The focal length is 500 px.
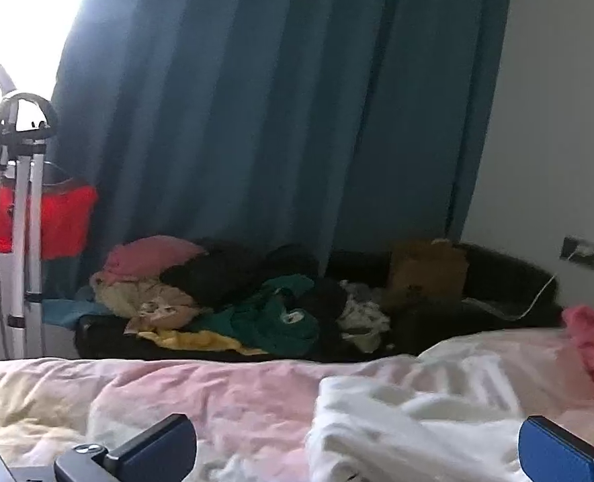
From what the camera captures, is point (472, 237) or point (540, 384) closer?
point (540, 384)

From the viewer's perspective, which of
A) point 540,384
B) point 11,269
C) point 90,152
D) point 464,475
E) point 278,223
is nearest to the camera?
point 464,475

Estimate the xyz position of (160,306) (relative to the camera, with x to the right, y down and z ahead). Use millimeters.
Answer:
(-409, 188, 1439)

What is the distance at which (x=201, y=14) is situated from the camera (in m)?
1.71

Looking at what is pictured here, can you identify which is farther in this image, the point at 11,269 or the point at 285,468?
the point at 11,269

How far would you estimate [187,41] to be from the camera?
67.57 inches

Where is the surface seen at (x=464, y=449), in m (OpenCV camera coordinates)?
(0.227, 0.287, 0.613)

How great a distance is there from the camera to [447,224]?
233.9 centimetres

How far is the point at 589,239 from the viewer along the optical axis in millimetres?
1674

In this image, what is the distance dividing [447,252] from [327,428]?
4.877 ft

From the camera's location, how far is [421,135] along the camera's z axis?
2.17 metres

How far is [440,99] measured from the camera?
7.137 ft

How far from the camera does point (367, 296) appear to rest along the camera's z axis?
1944 millimetres

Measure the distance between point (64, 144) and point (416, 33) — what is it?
5.017 ft

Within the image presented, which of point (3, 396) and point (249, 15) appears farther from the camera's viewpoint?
point (249, 15)

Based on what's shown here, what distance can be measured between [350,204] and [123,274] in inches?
39.54

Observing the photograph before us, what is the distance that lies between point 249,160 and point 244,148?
48mm

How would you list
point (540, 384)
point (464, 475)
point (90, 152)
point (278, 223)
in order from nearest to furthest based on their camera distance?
point (464, 475), point (540, 384), point (90, 152), point (278, 223)

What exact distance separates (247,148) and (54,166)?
73.0cm

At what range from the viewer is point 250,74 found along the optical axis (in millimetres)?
1829

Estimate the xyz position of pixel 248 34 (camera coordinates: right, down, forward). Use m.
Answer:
(-0.203, -0.793, 1.790)

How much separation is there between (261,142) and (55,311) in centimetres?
98.3

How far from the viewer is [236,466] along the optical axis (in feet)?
1.98
